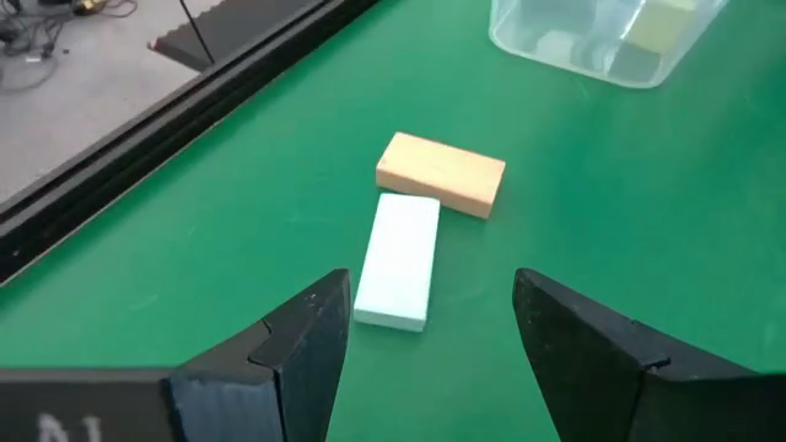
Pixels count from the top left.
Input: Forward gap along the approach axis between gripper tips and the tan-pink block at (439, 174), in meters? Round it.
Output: 0.10 m
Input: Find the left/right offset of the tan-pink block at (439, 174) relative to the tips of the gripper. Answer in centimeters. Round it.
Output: 1 cm right
